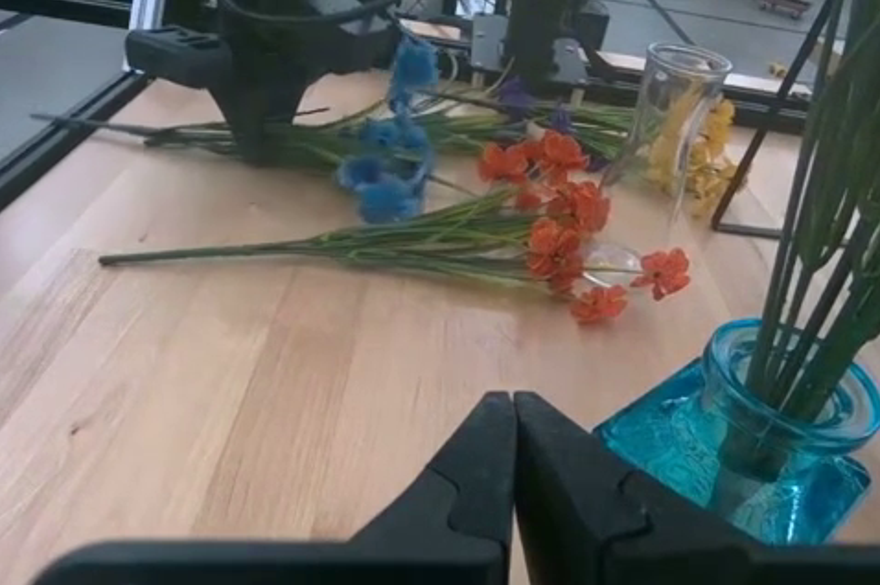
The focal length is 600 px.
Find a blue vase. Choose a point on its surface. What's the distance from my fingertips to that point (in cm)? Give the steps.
Where the fingertips would meet: at (510, 429), depth ≈ 10.9 cm
Blue vase: at (787, 504), depth ≈ 17.4 cm
Ahead = object depth − fingertip depth = 17.4 − 10.9 = 6.5 cm
Right of the fingertips ≈ 8.7 cm
Down from the fingertips ≈ 3.4 cm
Distance = √(ahead² + right² + down²) = √(6.5² + 8.7² + 3.4²) = 11.4 cm
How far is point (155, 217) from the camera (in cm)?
37.8
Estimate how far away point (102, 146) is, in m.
0.432
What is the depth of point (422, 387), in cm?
30.7
